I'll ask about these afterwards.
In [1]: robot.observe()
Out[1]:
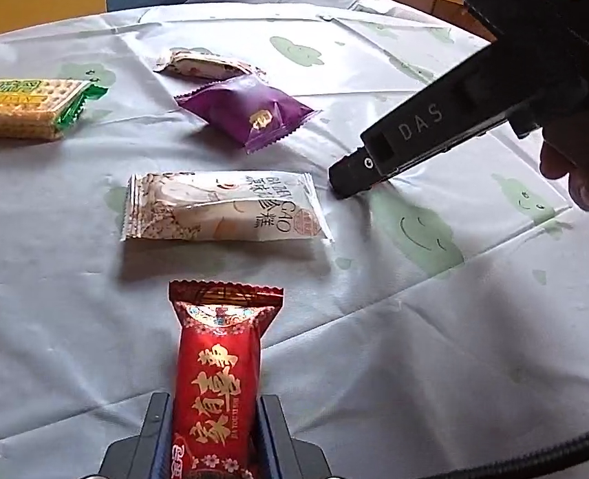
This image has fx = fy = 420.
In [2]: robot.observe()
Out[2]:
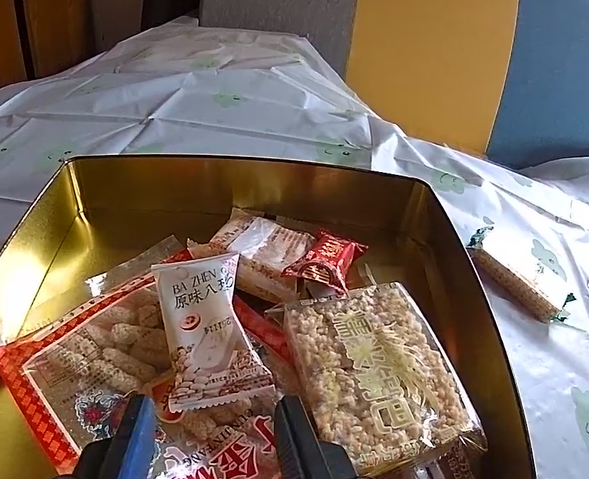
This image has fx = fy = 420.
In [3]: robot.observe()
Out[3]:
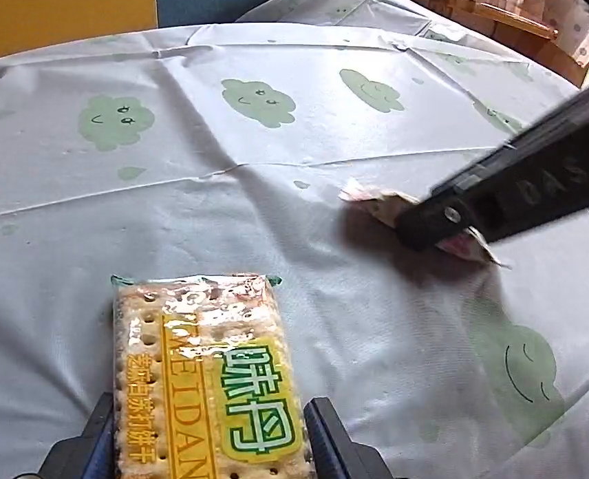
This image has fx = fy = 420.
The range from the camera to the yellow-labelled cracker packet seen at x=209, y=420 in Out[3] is 9.5 cm.
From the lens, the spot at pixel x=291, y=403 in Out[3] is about 10.2 cm away.
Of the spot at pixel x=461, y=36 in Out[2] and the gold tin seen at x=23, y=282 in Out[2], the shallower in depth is the gold tin seen at x=23, y=282 in Out[2].
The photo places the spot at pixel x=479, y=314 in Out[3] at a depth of 16.7 cm.
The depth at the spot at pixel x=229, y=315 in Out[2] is 20.3 cm.
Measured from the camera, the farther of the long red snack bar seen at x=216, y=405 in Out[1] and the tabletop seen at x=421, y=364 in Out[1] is the tabletop.
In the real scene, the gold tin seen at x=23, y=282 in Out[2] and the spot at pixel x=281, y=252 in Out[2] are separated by 16.5 cm, point to point.
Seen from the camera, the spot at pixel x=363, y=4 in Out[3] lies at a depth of 71.4 cm.
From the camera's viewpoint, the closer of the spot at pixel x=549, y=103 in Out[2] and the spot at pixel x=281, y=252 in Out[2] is the spot at pixel x=281, y=252 in Out[2].
